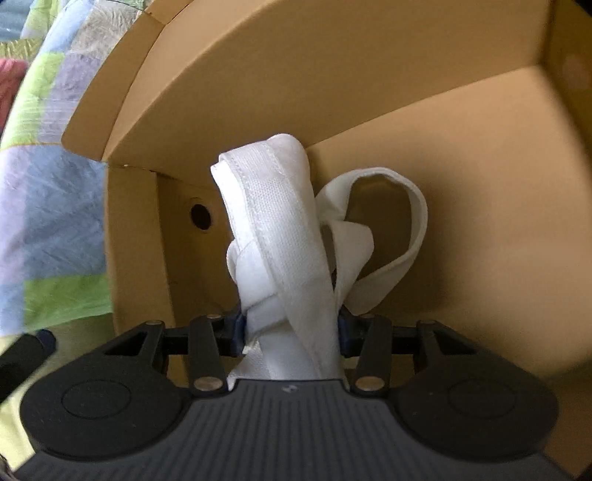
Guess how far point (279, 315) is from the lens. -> Roughly 10.4 centimeters from the viewpoint.
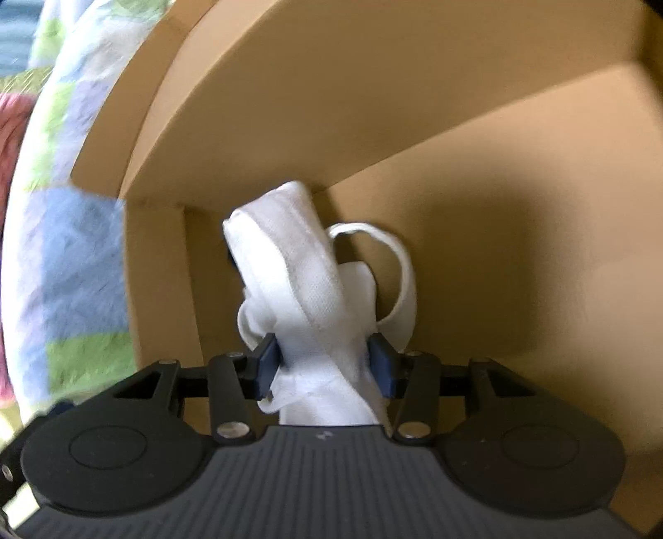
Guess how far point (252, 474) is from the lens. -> Roughly 4.4 centimeters from the viewpoint.
